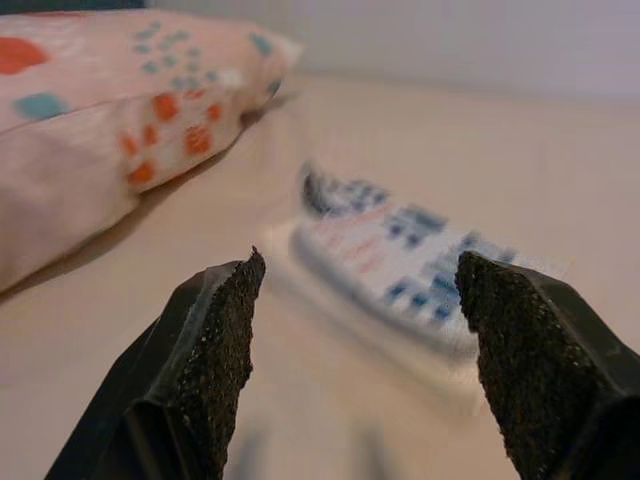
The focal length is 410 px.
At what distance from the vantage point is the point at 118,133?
1.135 ft

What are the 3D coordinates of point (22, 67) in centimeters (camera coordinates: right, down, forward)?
(-23.3, -13.4, 31.9)

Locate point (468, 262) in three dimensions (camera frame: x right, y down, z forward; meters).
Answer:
(0.039, 0.007, 0.106)

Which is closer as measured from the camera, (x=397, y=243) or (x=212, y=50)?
(x=397, y=243)

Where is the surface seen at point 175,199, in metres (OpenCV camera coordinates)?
(-0.150, -0.040, 0.425)

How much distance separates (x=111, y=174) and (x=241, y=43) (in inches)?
12.15

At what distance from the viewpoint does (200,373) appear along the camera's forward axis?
6.6 centimetres

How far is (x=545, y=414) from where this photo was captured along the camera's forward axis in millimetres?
69

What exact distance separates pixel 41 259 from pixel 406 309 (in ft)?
0.888

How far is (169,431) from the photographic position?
60 mm

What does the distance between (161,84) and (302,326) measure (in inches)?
11.43

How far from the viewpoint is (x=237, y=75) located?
1.689 feet

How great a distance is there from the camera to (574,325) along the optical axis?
6.8cm

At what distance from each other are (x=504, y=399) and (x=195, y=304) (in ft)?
0.212

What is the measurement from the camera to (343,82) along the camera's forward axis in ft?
2.794

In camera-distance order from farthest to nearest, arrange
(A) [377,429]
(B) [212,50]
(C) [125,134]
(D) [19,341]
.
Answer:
(B) [212,50]
(C) [125,134]
(D) [19,341]
(A) [377,429]

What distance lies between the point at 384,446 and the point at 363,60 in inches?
32.20

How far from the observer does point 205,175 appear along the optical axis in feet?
1.537

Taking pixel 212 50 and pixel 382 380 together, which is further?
pixel 212 50

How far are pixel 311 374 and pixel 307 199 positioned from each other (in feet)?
0.465

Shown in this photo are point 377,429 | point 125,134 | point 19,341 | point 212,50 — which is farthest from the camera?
point 212,50

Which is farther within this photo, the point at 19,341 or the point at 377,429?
the point at 19,341

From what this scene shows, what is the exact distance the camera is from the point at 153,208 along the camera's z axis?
0.410m
